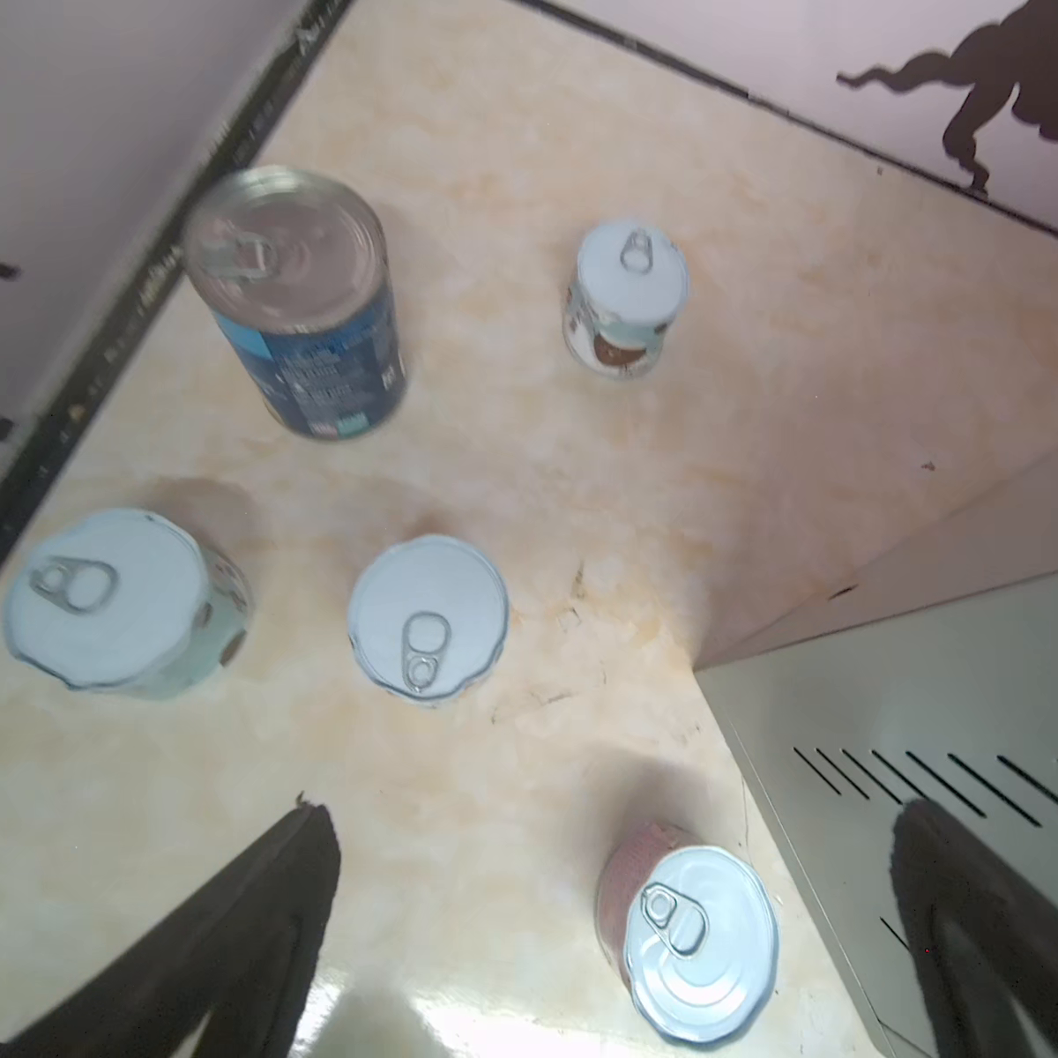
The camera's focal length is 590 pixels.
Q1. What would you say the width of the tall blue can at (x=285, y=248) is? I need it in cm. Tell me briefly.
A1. Close to 8.1cm.

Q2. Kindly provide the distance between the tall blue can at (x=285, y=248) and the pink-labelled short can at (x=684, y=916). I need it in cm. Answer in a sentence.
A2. It's about 34.0cm.

